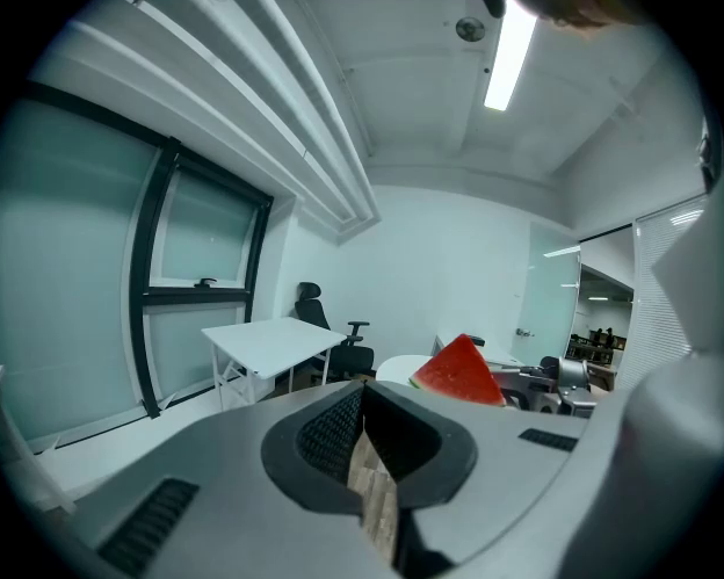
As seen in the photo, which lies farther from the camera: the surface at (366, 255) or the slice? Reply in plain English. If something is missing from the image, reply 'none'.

The surface at (366, 255), by depth.

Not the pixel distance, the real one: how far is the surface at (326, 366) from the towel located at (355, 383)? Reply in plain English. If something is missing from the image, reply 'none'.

none

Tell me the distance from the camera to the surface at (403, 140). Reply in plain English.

The surface at (403, 140) sits about 2.08 metres away.

